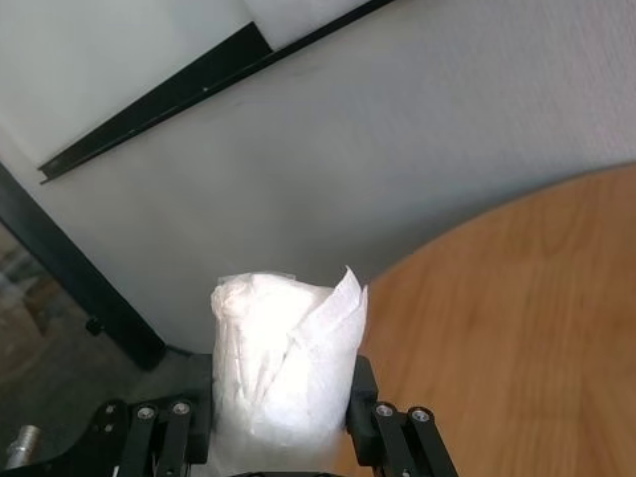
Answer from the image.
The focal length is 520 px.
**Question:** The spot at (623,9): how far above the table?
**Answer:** 5.6 inches.

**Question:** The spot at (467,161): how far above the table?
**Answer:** 1.1 inches.

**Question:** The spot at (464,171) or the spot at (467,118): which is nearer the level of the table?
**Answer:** The spot at (464,171).

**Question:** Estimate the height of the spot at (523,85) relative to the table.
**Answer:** 4.1 inches.

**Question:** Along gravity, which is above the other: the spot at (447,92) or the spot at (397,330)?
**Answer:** The spot at (447,92).

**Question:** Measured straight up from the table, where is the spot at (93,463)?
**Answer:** 8.7 inches.

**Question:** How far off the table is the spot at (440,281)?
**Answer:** 0.0 inches.

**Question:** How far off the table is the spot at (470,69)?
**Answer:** 5.4 inches.

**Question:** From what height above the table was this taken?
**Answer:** 12.8 inches.

